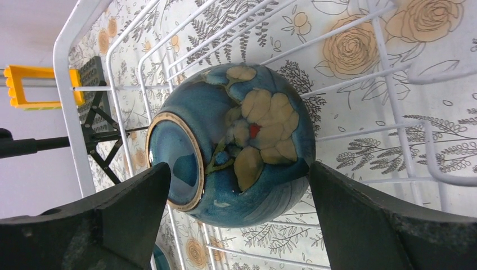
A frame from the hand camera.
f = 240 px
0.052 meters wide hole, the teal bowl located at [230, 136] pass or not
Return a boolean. false
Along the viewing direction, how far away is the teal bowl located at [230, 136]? Measured from the camera, the teal bowl located at [230, 136] is 12.8 centimeters away.
